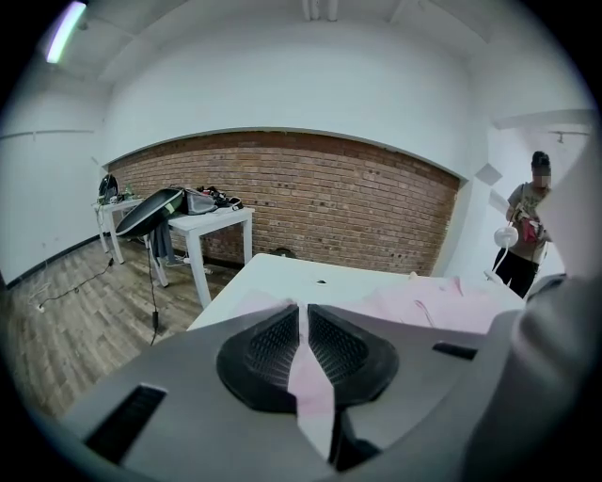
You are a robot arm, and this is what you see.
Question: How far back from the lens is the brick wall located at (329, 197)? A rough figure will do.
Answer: Somewhere near 121 centimeters.

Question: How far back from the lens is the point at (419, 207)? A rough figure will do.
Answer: Somewhere near 117 centimeters.

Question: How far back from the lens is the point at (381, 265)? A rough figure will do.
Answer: Somewhere near 140 centimeters.

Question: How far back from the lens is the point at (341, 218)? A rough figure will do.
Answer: Somewhere near 127 centimeters.

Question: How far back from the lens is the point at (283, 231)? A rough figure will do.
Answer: Somewhere near 135 centimeters.

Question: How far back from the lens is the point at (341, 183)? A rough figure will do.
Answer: Somewhere near 117 centimeters.

